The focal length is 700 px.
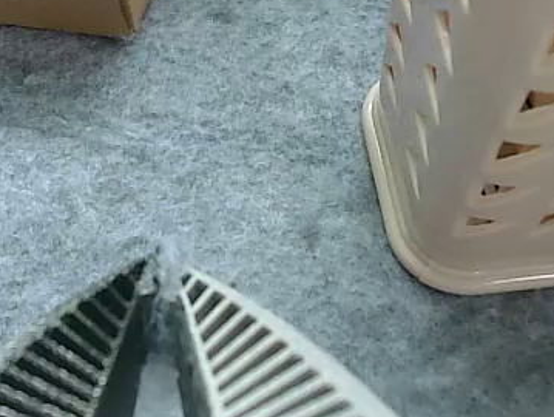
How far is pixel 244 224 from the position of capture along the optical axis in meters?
0.198

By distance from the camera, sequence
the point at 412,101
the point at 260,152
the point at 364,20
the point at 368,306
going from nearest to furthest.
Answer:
the point at 412,101 < the point at 368,306 < the point at 260,152 < the point at 364,20

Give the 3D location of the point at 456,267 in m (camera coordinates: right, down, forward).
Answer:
(0.044, 0.015, 0.184)

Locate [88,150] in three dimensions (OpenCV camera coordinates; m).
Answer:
(-0.058, -0.018, 0.212)

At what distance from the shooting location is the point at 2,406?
0.089 meters

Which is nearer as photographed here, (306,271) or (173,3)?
(306,271)

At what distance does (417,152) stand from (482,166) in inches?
1.01

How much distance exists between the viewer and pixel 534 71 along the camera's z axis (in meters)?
0.112

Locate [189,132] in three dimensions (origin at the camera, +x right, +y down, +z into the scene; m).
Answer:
(-0.027, -0.024, 0.213)

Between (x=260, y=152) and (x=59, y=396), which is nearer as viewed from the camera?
(x=59, y=396)

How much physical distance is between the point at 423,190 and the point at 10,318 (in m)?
0.114

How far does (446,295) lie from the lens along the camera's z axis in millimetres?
187

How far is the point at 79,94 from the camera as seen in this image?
0.729 ft

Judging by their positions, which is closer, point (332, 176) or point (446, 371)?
point (446, 371)

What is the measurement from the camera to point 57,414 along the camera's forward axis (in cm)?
9.1

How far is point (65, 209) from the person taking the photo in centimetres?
20.2

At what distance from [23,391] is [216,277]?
0.098m

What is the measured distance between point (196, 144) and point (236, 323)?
105mm

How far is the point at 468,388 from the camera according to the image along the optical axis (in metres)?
0.176

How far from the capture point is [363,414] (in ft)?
0.306

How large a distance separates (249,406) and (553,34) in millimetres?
68

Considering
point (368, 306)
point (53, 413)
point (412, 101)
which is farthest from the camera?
point (368, 306)

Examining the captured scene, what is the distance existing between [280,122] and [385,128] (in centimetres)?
3.5
